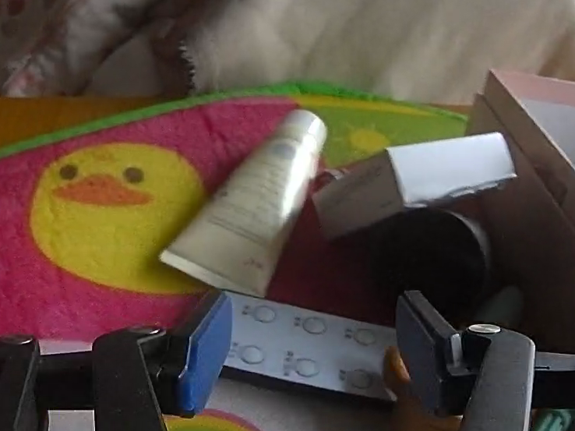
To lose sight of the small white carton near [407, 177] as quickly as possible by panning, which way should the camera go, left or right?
left

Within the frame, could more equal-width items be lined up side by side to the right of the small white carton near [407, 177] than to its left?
no

